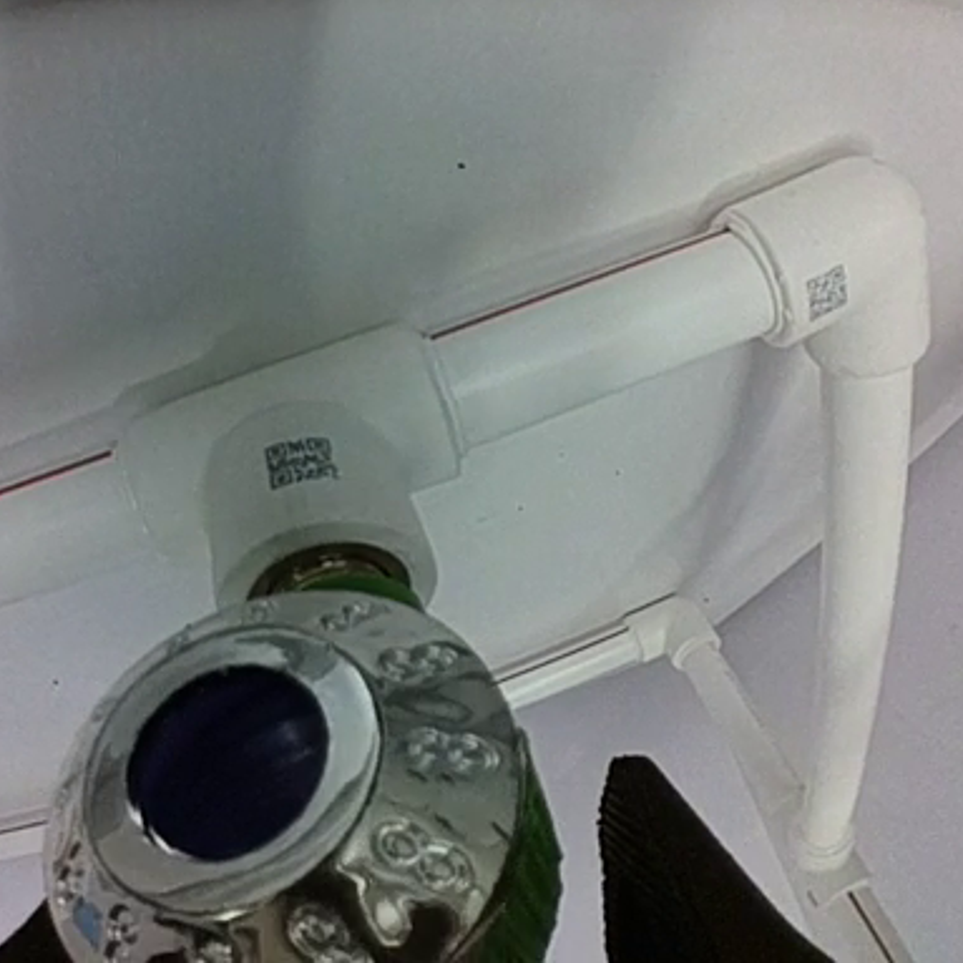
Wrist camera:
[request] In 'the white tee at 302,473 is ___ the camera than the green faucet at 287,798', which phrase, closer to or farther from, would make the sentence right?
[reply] farther from
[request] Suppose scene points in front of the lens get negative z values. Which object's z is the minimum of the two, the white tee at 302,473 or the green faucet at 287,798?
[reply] the white tee
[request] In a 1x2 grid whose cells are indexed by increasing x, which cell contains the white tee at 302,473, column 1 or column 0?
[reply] column 0
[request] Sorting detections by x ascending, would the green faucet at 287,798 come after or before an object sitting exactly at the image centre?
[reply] before
